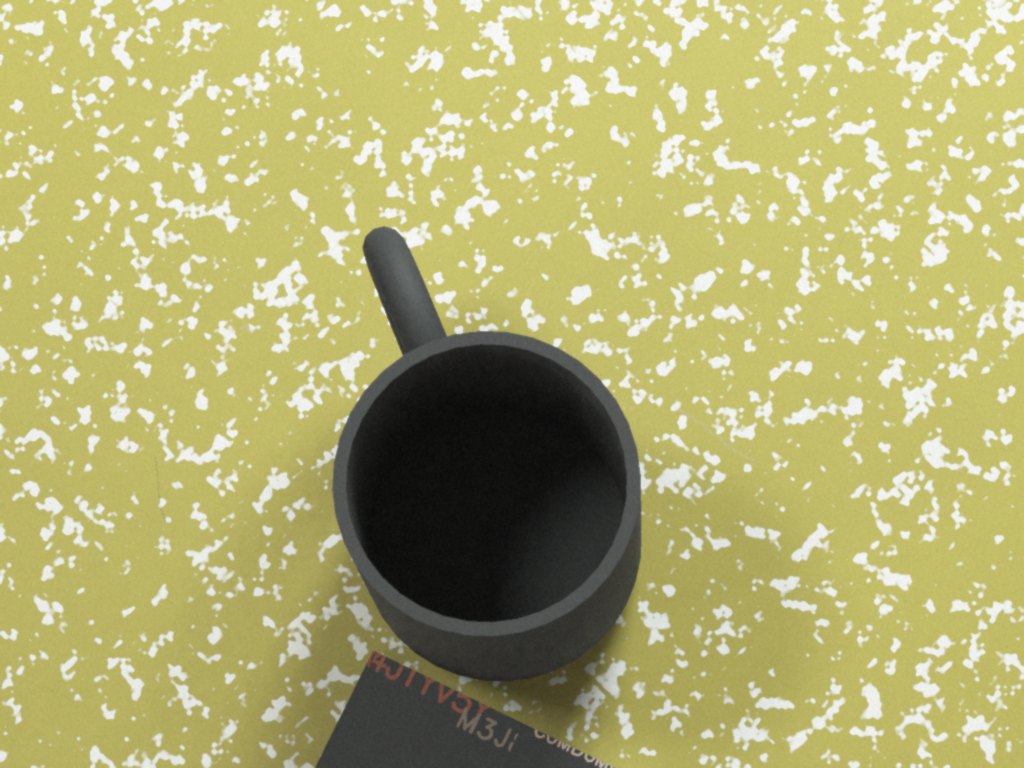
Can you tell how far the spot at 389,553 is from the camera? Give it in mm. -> 1031 millimetres.
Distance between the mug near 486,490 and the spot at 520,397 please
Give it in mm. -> 31 millimetres.
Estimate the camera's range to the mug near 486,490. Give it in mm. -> 1033 millimetres.
